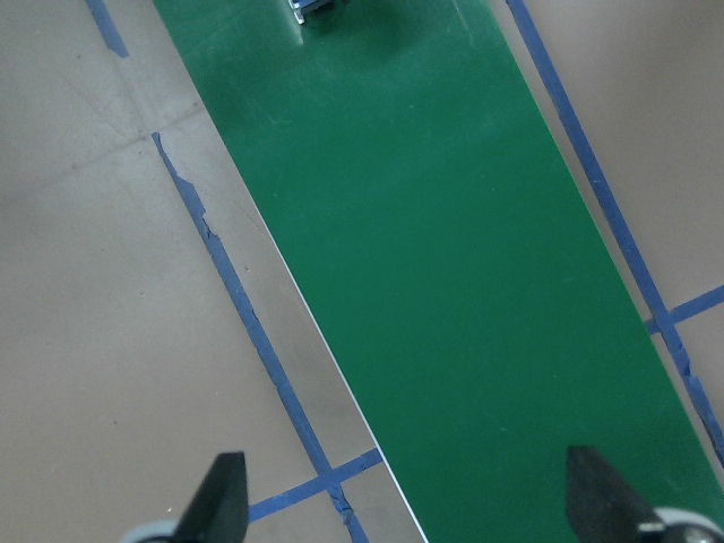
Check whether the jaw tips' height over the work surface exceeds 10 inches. No.
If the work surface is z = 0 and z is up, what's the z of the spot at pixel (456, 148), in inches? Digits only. 2.8
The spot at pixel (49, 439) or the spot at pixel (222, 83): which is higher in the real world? spot at pixel (222, 83)
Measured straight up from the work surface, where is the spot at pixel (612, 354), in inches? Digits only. 2.8
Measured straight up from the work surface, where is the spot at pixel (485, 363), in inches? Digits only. 2.8
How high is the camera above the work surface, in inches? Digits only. 13.4
